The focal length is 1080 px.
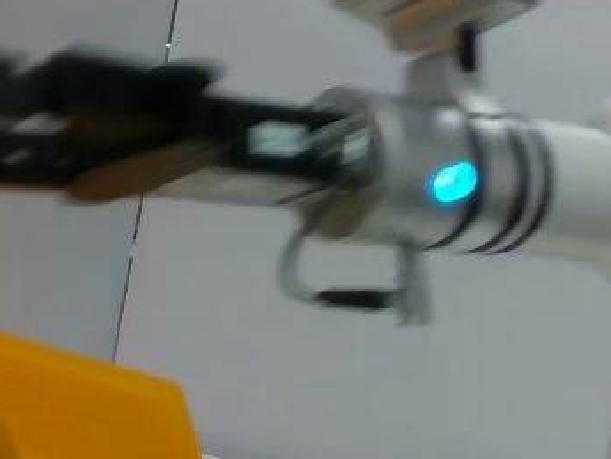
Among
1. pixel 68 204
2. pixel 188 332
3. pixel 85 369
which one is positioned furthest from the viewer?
pixel 188 332

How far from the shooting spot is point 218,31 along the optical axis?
88.8cm

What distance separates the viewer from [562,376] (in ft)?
2.744

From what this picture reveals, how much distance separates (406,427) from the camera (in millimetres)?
857

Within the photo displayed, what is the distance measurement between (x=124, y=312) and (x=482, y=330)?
295 millimetres

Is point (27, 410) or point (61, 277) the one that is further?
point (61, 277)

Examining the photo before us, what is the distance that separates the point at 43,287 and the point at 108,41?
0.617ft

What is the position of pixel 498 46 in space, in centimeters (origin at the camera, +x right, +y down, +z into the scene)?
(14.4, -13.7, 84.4)

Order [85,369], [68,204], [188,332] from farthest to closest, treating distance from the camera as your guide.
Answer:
1. [188,332]
2. [68,204]
3. [85,369]

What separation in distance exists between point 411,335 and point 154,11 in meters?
0.327

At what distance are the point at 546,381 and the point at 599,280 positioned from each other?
8.6 centimetres

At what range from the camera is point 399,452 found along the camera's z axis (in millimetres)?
858

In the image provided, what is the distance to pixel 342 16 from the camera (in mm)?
867

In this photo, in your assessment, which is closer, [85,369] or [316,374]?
[85,369]

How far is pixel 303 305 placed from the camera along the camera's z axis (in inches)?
34.38

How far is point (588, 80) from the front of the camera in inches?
32.80

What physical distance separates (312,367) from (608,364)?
22.3 cm

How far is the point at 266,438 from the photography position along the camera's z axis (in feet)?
2.883

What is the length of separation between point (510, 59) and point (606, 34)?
0.225ft

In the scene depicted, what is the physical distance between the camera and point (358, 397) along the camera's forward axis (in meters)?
0.864

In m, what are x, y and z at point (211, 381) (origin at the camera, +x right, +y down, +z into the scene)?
(-0.078, 0.127, 0.889)

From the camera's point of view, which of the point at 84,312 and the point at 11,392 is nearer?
the point at 11,392

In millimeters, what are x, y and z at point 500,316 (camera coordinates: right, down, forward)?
(149, 67, 843)
